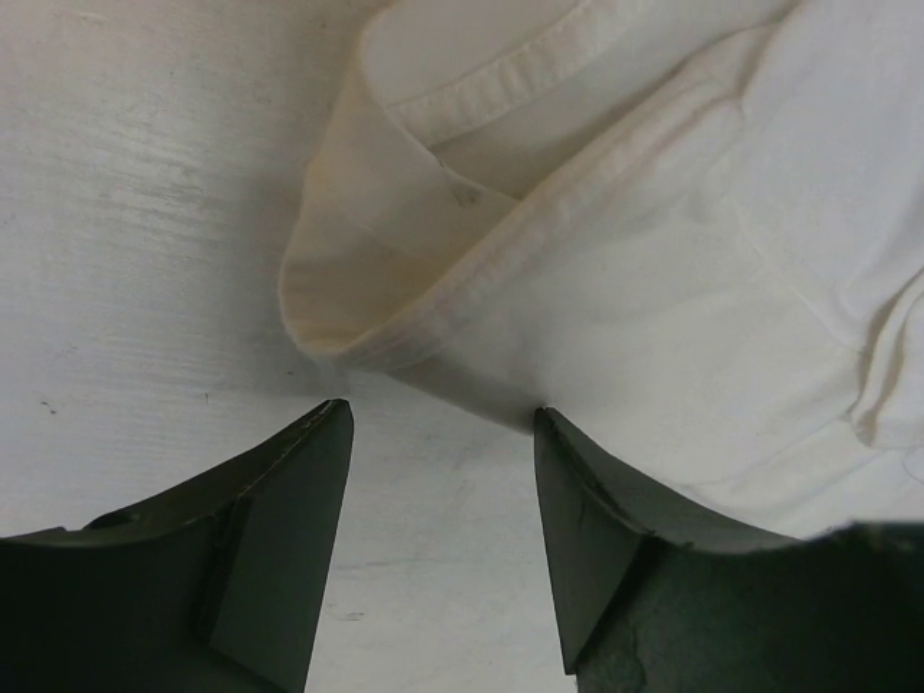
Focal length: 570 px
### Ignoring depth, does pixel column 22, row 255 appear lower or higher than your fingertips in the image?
Higher.

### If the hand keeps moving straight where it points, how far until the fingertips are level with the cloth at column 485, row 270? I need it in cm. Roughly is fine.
1 cm.

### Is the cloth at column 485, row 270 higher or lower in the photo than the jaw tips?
Higher.

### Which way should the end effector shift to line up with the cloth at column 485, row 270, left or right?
Right.

